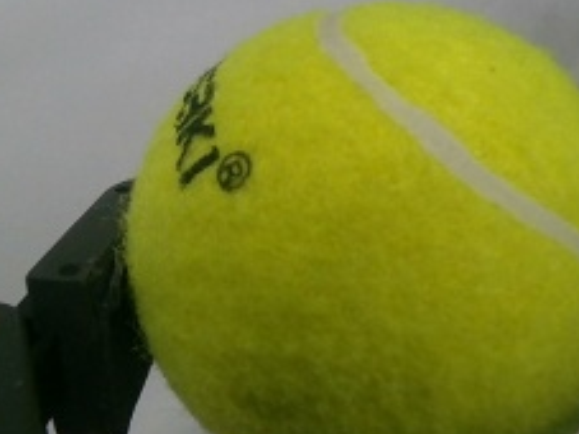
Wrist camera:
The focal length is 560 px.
> Give me the depth of the surface at x=559, y=44.
11 inches
> What's the straight distance from the ball at x=386, y=243 over to the surface at x=65, y=59?
9 inches
> depth check: the ball at x=386, y=243 vs the surface at x=100, y=169, which is farther
the surface at x=100, y=169
> distance from camera to the surface at x=54, y=279?
3 inches
> Depth to the surface at x=65, y=59, please.
9 inches
> What's the z-distance of the surface at x=554, y=19 from the camera?
12 inches
> What is the depth value of the surface at x=241, y=128?
2 inches
